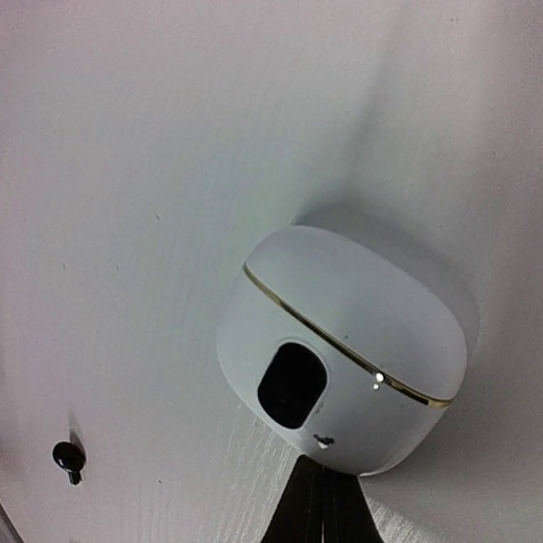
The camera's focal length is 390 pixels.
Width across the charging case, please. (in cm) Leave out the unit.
5.2
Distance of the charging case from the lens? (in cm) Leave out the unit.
6.9
